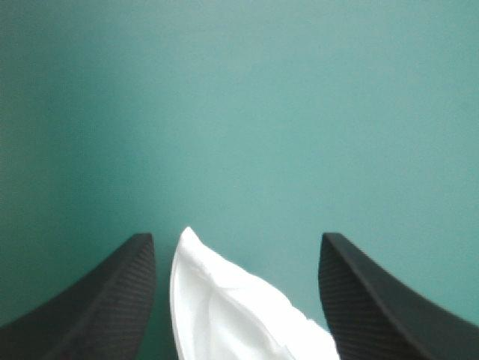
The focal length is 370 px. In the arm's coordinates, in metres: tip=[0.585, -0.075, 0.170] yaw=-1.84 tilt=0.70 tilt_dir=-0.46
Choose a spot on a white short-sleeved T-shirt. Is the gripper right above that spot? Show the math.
White short-sleeved T-shirt: pixel (225, 316)
Spot straight below the gripper: (218, 268)
Offset right in the picture ≈ 0.004 m
Offset up in the picture ≈ -0.022 m
Picture right, in the arm's axes = (cos(yaw), sin(yaw)) = (cos(-1.84), sin(-1.84)) = (-0.266, -0.964)
Picture up, in the arm's axes = (-sin(yaw), cos(yaw)) = (0.964, -0.266)
Move = offset right * picture right + offset up * picture up = 0.004 * (-0.266, -0.964) + (-0.022) * (0.964, -0.266) = (-0.022, 0.002) m
New position = tip + move = (0.585, -0.075) + (-0.022, 0.002) = (0.563, -0.073) m
Length of the move = sqrt((-0.022)^2 + 0.002^2) = 0.022 m
Lined up (within 0.02 m)? 0.022 >= 0.02, so no
